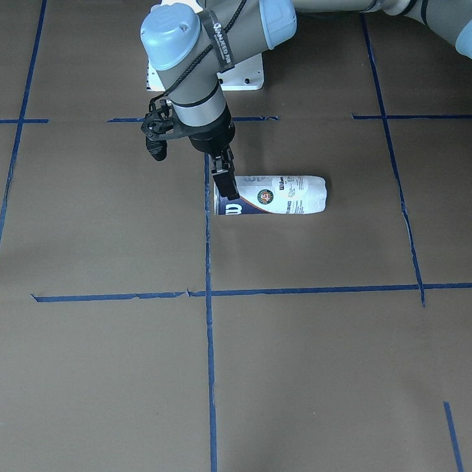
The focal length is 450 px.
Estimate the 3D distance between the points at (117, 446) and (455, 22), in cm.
85.1
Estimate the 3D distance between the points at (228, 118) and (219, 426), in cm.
49.3
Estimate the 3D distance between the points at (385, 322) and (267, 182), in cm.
33.7
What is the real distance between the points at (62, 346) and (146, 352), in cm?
14.5
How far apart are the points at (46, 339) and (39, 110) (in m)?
0.50
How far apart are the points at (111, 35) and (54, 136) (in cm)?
30.6
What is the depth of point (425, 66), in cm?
108.4
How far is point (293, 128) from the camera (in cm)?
99.4
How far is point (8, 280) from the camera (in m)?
0.82
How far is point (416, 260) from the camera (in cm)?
88.0
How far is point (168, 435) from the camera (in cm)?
73.2
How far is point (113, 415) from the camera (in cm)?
74.5
